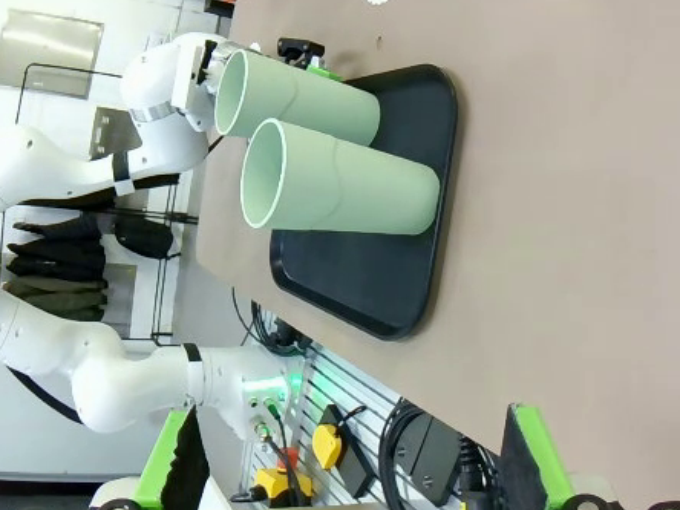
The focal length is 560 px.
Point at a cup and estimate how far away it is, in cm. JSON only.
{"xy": [308, 179], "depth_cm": 40.5}
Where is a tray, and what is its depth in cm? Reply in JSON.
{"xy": [369, 279], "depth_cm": 56.9}
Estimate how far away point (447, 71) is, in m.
0.49
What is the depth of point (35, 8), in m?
3.51
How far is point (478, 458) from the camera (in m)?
0.60
